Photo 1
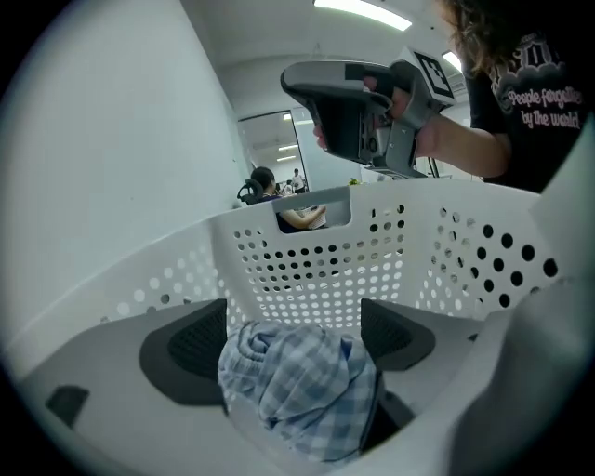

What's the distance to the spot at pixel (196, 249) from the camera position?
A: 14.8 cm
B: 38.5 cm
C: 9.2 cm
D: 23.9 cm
A
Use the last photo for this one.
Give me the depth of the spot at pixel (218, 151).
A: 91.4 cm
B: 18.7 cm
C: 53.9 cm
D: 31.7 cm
A
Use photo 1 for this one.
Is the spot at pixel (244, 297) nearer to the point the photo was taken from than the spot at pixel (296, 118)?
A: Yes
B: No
A
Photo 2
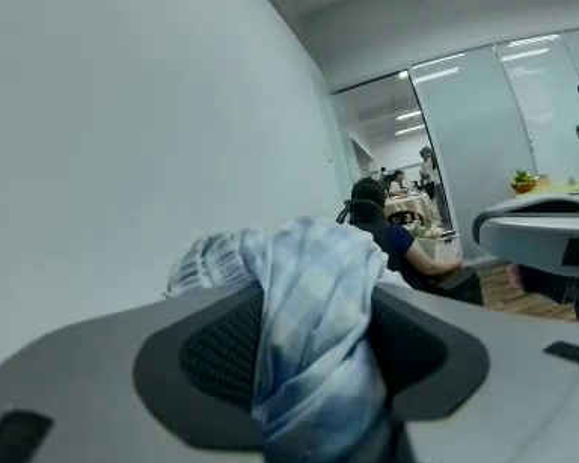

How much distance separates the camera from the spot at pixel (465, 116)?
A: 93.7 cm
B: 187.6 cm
B
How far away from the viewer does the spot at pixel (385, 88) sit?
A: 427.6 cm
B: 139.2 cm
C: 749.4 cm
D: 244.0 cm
D
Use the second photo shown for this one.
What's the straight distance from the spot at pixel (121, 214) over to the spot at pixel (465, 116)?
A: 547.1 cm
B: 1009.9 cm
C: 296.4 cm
C
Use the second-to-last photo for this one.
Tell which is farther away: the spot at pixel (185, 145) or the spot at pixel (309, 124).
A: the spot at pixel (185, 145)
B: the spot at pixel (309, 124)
B
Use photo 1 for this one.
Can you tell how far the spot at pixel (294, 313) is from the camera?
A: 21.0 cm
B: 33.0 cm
A
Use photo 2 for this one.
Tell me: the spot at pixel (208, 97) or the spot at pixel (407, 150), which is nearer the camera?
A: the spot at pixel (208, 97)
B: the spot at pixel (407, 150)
A
